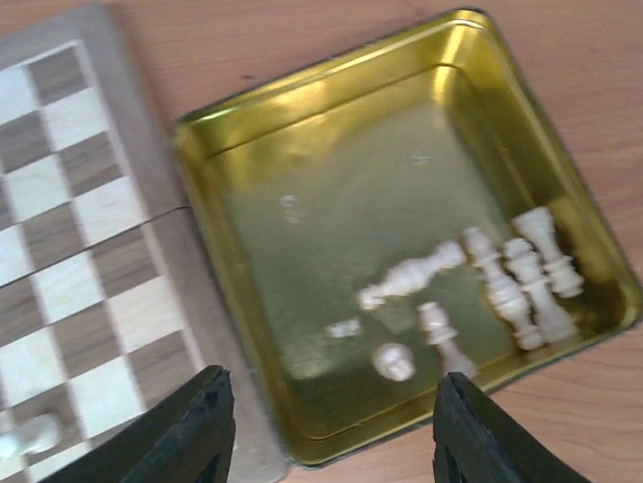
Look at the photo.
For the surface at (x=439, y=464) versus the surface at (x=310, y=243), closer to the camera is the surface at (x=439, y=464).
The range from the camera to the gold tin at (x=344, y=108) is 0.258 m.
The segment joining the gold tin at (x=344, y=108) and the surface at (x=320, y=344) has a length of 0.137 m.
In the comparison between the surface at (x=52, y=248) and the surface at (x=584, y=186), the closer to the camera is the surface at (x=584, y=186).
From the viewpoint of this photo, the surface at (x=87, y=76) is 0.248 m away.
The surface at (x=607, y=97) appears at a camera distance of 0.254 m.
The estimated depth of the surface at (x=320, y=344) from the camera is 0.231 m.
